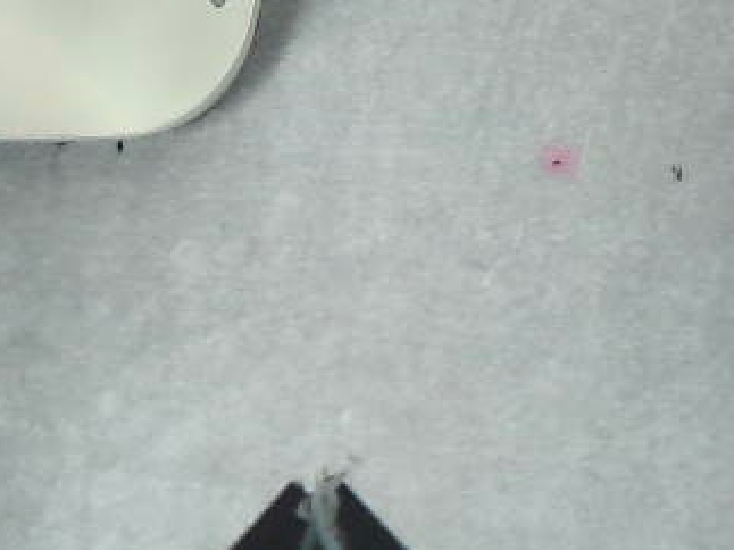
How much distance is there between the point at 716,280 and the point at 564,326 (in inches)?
1.88

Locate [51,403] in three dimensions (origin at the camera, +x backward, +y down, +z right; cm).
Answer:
(-36.7, 4.7, -11.4)

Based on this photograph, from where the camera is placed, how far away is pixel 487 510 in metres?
0.323

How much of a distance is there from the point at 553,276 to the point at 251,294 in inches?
4.08

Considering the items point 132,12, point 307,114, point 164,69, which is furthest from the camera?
point 307,114

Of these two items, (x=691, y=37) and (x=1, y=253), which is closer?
(x=691, y=37)

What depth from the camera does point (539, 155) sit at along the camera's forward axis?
1.120 ft

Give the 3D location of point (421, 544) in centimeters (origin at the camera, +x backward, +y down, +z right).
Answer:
(-32.6, 8.6, 1.7)

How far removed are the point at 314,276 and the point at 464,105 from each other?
0.253 ft

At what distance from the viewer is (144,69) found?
1.034 feet

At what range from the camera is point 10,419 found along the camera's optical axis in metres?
0.369

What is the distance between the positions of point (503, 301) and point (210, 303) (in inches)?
4.04

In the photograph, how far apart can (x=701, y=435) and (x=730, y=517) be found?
0.99 inches

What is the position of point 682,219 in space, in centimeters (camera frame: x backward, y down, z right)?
(-32.6, -1.7, 9.9)

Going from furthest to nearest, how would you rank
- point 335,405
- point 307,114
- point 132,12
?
1. point 307,114
2. point 335,405
3. point 132,12

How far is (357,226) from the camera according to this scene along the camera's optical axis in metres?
0.352

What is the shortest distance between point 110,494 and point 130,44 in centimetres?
15.6

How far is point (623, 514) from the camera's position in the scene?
314 mm

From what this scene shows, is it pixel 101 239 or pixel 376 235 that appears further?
pixel 101 239

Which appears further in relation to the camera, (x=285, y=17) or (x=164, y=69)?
(x=285, y=17)

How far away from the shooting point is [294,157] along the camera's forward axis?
0.362 m

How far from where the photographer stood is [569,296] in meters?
0.330

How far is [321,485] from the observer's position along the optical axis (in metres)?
0.124
